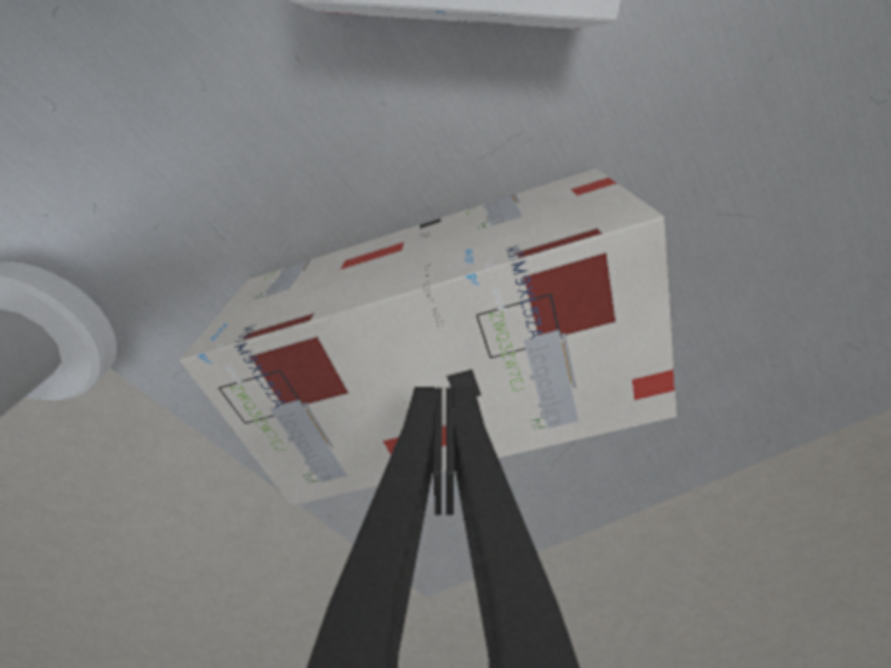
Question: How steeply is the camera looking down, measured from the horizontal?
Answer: 58°

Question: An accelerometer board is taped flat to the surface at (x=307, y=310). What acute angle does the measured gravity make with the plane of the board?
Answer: 0°

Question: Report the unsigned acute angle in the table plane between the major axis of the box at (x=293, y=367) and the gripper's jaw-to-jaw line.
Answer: 18°

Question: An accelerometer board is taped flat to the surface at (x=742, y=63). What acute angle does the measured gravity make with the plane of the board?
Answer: 90°

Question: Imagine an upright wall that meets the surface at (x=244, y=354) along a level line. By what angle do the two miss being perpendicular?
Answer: 1°

